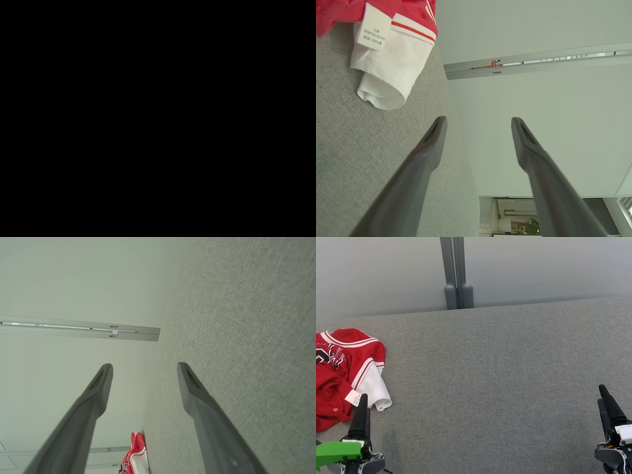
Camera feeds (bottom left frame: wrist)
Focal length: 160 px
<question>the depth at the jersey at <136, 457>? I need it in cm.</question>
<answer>approx. 48.2 cm</answer>
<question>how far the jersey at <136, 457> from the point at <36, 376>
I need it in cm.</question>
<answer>approx. 66.3 cm</answer>
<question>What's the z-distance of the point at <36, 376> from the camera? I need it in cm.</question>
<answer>approx. 76.8 cm</answer>
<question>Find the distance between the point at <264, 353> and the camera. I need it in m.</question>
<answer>approx. 0.143 m</answer>
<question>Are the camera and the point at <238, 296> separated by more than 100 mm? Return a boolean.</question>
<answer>true</answer>
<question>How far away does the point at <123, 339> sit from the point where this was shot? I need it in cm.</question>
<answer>approx. 77.2 cm</answer>
